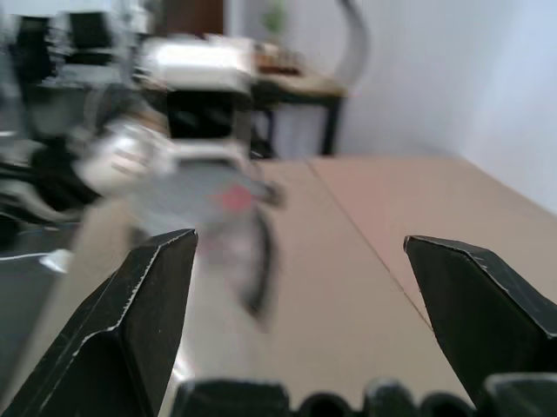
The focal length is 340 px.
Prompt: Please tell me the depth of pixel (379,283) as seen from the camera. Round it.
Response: Roughly 0.41 metres.

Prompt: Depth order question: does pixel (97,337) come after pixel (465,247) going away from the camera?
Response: No.

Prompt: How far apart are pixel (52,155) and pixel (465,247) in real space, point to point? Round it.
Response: Roughly 0.31 metres.

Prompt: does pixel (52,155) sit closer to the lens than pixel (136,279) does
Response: No.

